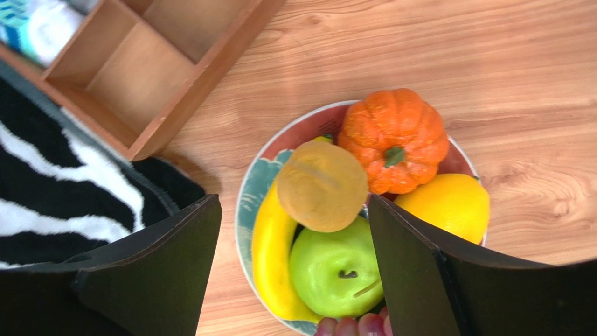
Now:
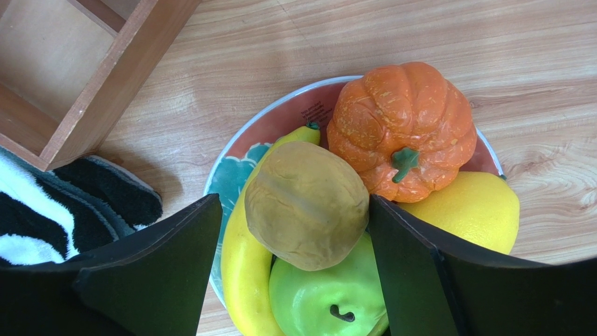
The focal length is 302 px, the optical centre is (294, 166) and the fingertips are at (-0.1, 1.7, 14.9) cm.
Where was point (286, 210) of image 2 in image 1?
[309, 181]
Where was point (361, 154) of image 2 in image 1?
[363, 150]
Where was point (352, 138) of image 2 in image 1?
[355, 139]
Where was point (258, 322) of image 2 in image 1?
[279, 293]
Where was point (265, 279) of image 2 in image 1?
[286, 255]
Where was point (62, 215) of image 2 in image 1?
[134, 198]
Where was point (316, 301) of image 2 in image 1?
[327, 264]
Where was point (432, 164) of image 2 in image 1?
[415, 159]
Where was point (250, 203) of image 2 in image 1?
[283, 178]
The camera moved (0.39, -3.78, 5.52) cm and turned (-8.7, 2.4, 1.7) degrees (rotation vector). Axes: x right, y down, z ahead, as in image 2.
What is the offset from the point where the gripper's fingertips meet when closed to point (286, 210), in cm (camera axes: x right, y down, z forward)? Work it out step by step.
Same point in image 1: (309, 181)
Lens distortion: small
With the camera's turn undone = (309, 181) rotated by (8.7, -2.4, -1.7) degrees = (296, 135)
Parallax in y = 135 - 210 = -75 px
Pixels from centre = 135 - 166 = -31 px
Depth = (focal length * move down - pixels from centre * move ahead) / parallax = (302 * (-3.78) - (-31) * 5.52) / (-75) = (-1141.56 - (-171.12)) / (-75) = -970.44 / (-75) = 12.9 cm
Right of the camera = (x - centre x) * depth / focal length = (286 - 294) * 12.9 / 302 = -0.3 cm
Down from the camera = (y - centre y) * depth / focal length = (210 - 166) * 12.9 / 302 = 1.9 cm
From the fingertips = (right, down, depth) - fingertips = (-0.3, 1.9, 12.9) - (-0.1, 1.7, 14.9) = (-0.2, 0.2, -2.0) cm
If I closed now, would that point be between the fingertips? maybe
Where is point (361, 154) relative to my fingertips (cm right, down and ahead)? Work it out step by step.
Same point in image 1: (363, 150)
Lens distortion: small
With the camera's turn undone = (363, 150) rotated by (8.7, -2.4, -1.7) degrees = (350, 102)
Parallax in y = 102 - 154 = -52 px
Pixels from centre = 102 - 166 = -64 px
Depth = (focal length * move down - pixels from centre * move ahead) / parallax = (302 * (-3.78) - (-64) * 5.52) / (-52) = (-1141.56 - (-353.28)) / (-52) = -788.28 / (-52) = 15.2 cm
Right of the camera = (x - centre x) * depth / focal length = (361 - 294) * 15.2 / 302 = 3.4 cm
Down from the camera = (y - centre y) * depth / focal length = (154 - 166) * 15.2 / 302 = -0.6 cm
From the fingertips = (right, down, depth) - fingertips = (3.4, -0.6, 15.2) - (-0.1, 1.7, 14.9) = (3.5, -2.3, 0.3) cm
If I closed now, would that point be between the fingertips? no
